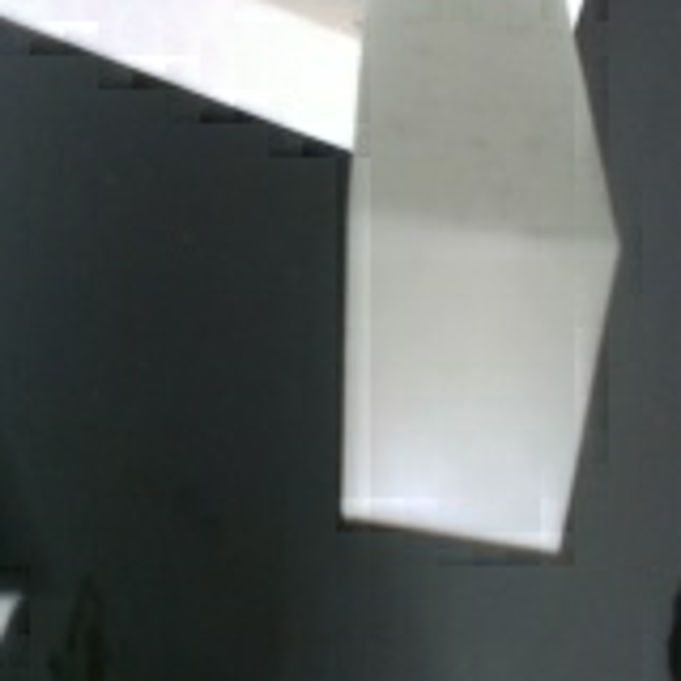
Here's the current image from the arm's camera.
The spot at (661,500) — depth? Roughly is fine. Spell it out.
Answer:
Thirty centimetres.
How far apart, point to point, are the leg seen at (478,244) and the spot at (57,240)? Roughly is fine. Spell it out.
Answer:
Twenty centimetres.
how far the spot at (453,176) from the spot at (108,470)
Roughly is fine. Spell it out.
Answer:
Twenty-three centimetres.
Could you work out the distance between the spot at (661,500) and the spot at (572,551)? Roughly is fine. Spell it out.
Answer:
Four centimetres.
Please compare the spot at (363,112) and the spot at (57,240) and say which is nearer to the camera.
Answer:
The spot at (363,112).
